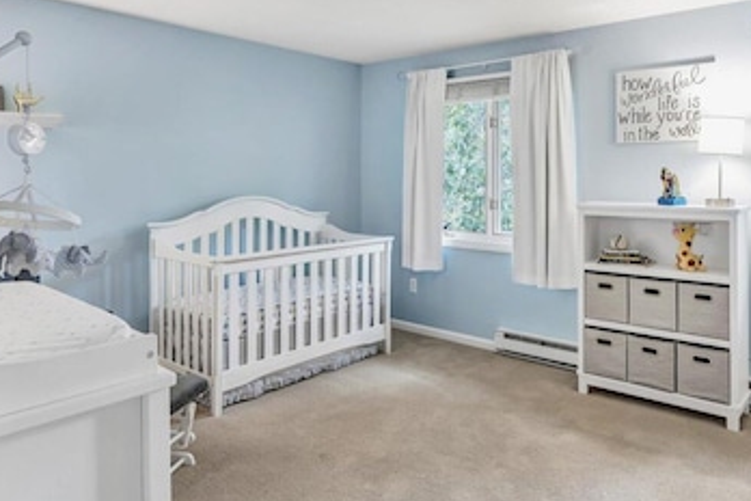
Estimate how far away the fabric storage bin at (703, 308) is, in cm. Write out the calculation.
Edges: (704, 284), (704, 337)
Real size ≈ 27.7 cm
Size in the image = 337 - 284 = 53 px
Focal length ≈ 590 px
Distance from the camera = focal length · real size / size in the image = 590 · 27.7 / 53 = 308.4 cm
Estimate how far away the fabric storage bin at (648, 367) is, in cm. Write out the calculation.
Edges: (651, 338), (651, 387)
Real size ≈ 26.8 cm
Size in the image = 387 - 338 = 49 px
Distance from the camera = focal length · real size / size in the image = 590 · 26.8 / 49 = 322.7 cm
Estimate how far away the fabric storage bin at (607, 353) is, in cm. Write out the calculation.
Edges: (604, 329), (604, 377)
Real size ≈ 27.2 cm
Size in the image = 377 - 329 = 48 px
Distance from the camera = focal length · real size / size in the image = 590 · 27.2 / 48 = 334.3 cm
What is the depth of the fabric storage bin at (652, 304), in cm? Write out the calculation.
Edges: (652, 279), (652, 328)
Real size ≈ 27.3 cm
Size in the image = 328 - 279 = 49 px
Distance from the camera = focal length · real size / size in the image = 590 · 27.3 / 49 = 328.7 cm
